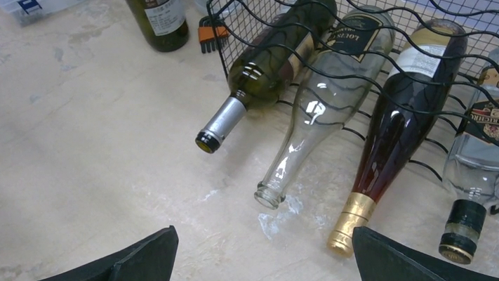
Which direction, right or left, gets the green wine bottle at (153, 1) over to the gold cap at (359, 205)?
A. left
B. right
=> B
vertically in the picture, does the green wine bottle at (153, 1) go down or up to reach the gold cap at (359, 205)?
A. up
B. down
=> B
